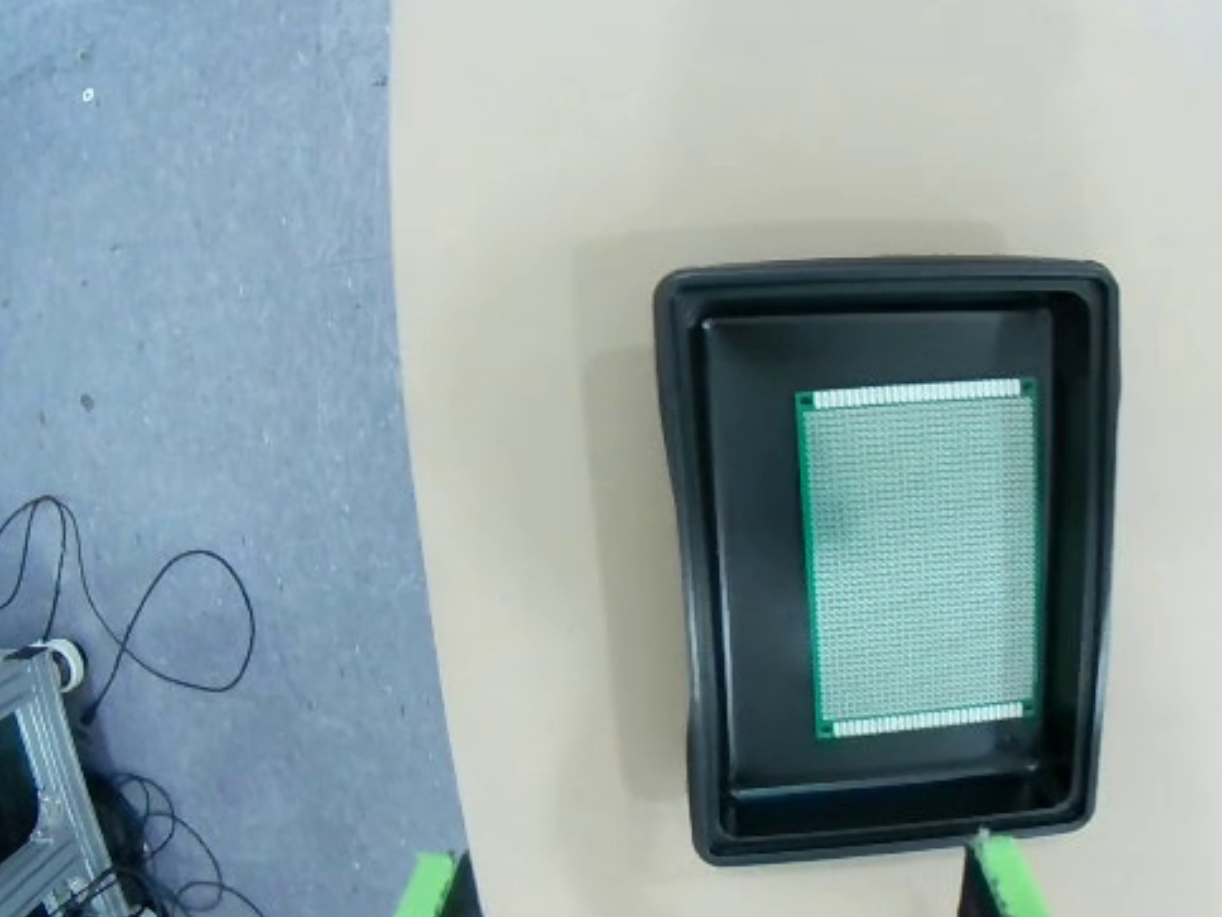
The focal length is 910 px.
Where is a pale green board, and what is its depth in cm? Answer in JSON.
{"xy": [922, 554], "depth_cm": 29.5}
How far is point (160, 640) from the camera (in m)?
1.20
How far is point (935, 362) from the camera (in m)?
0.28
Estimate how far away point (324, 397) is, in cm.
111.3
